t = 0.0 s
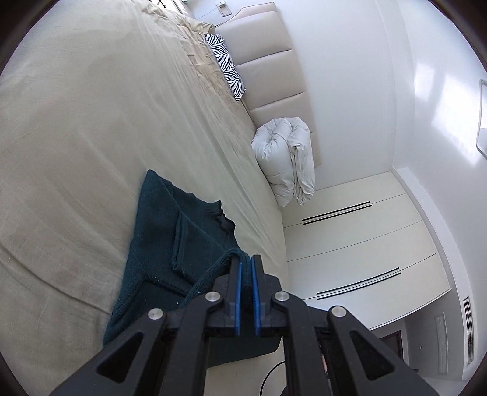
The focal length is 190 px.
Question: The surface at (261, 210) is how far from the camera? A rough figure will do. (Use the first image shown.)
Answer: 1.0 m

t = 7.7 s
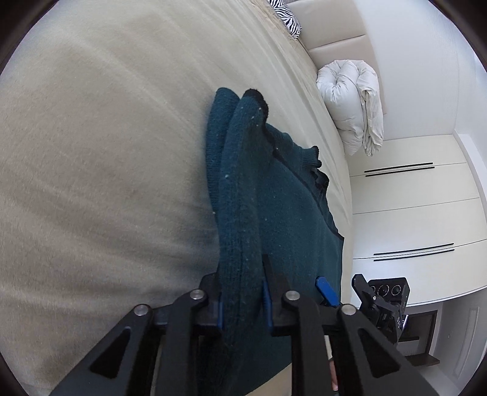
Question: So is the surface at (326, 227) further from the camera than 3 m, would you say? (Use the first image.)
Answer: no

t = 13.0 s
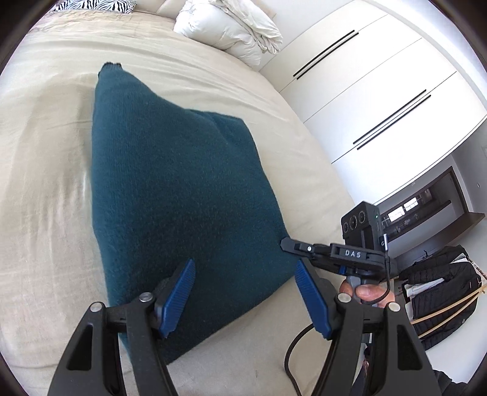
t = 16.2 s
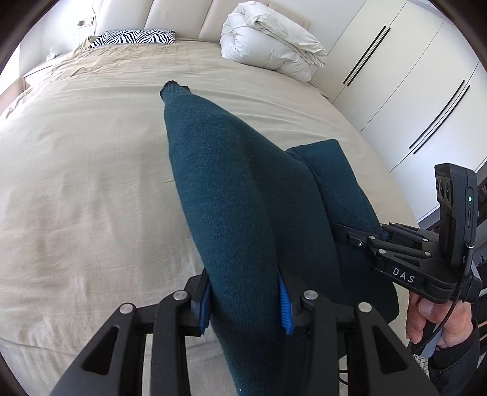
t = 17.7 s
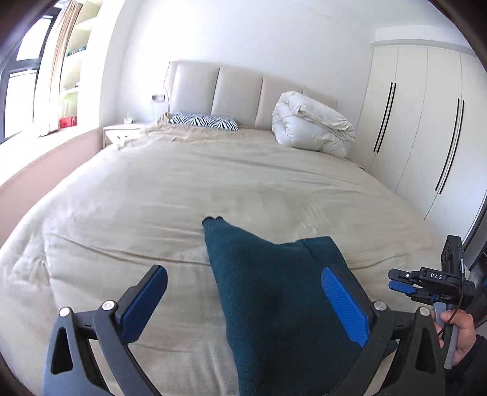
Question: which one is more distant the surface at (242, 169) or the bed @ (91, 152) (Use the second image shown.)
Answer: the surface at (242, 169)

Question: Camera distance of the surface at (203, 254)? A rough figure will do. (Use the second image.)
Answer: 0.1 m

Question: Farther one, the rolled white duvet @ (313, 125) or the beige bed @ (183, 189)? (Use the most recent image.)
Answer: the rolled white duvet

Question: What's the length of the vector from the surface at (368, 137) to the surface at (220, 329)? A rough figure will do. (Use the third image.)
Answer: 1.7 m

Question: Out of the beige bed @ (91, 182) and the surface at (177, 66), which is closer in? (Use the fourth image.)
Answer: the beige bed @ (91, 182)

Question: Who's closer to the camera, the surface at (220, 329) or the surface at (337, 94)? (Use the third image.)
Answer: the surface at (220, 329)

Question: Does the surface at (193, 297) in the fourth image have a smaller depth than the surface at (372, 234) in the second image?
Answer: yes

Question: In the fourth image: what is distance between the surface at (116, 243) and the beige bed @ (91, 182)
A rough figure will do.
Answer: 0.1 m

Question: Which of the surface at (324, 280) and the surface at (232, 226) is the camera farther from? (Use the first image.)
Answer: the surface at (324, 280)

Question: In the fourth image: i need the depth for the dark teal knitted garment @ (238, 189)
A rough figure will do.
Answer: 0.1 m

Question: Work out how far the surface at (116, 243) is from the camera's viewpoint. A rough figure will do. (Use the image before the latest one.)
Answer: 0.2 m

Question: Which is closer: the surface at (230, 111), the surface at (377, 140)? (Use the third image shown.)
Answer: the surface at (230, 111)

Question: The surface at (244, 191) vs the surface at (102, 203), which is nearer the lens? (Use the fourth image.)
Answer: the surface at (244, 191)

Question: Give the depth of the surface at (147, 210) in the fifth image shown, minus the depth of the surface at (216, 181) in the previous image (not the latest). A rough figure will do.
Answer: 0.3 m

